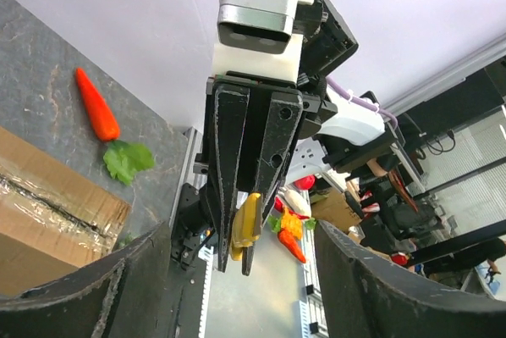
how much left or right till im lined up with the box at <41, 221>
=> 0.223m to the left
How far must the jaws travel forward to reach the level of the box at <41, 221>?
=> 0.121m
